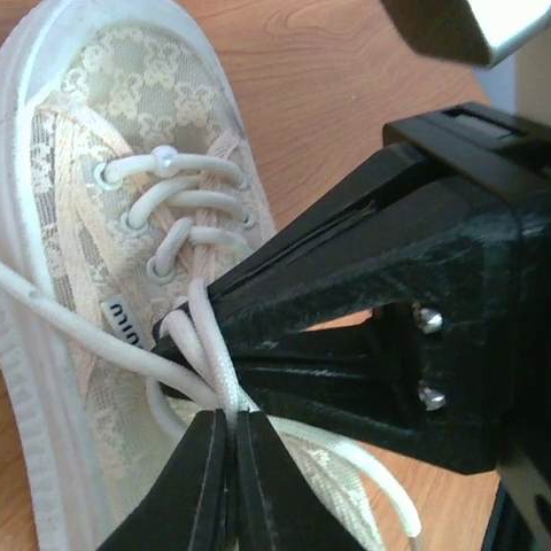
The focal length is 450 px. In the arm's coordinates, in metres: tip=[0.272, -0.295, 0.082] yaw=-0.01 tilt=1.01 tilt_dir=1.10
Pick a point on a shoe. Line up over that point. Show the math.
Shoe: pixel (114, 195)
Going straight down, the gripper lands at: (232, 439)
Gap right in the image ≈ -0.024 m
Gap up in the image ≈ 0.067 m
Image right, in the arm's axes = (cos(yaw), sin(yaw)) = (cos(-0.01), sin(-0.01)) = (1.000, -0.010)
Image up, in the arm's axes = (-sin(yaw), cos(yaw)) = (0.010, 1.000)
Move = gap right × image right + gap up × image up = -0.024 × (1.000, -0.010) + 0.067 × (0.010, 1.000) = (-0.023, 0.067) m
Goal = tip + move = (0.272, -0.295) + (-0.023, 0.067) = (0.249, -0.228) m
Length of the move = √((-0.023)² + 0.067²) = 0.071 m
Lined up before moving (within 0.02 m)? 0.071 ≥ 0.02, so no
